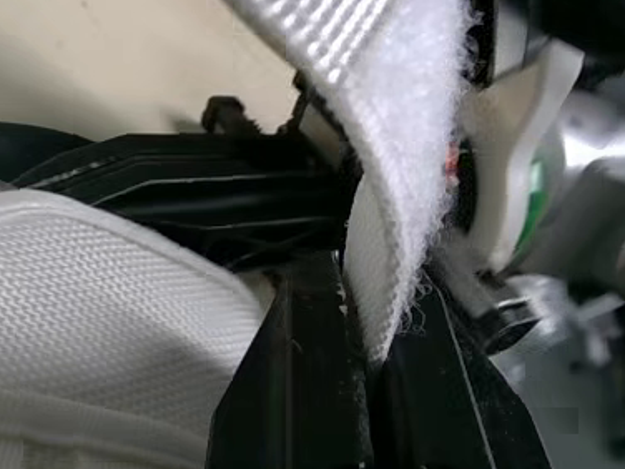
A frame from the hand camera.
How far off is pixel x=47, y=285 from whoever took this picture?
1) 6.6 centimeters
2) 4.4 centimeters
3) 14.8 centimeters
4) 9.9 centimeters

4

In this picture, how far from the camera is pixel x=78, y=434?
1) 1.9 centimeters
2) 4.1 centimeters
3) 8.9 centimeters

3

how much deeper in the frame is pixel x=201, y=64 than pixel x=168, y=365
1) 6.8 centimeters
2) 3.3 centimeters
3) 14.2 centimeters

3

how much further is pixel x=67, y=117 than pixel x=499, y=398 from the cam
1) 12.5 centimeters
2) 8.5 centimeters
3) 18.5 centimeters
4) 27.3 centimeters

1

